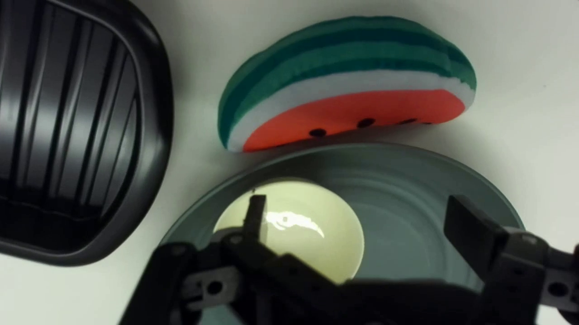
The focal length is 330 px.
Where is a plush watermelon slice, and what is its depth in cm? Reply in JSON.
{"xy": [363, 71], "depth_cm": 13.6}
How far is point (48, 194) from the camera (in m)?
0.202
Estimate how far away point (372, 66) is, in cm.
13.6
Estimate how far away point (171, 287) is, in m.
0.091
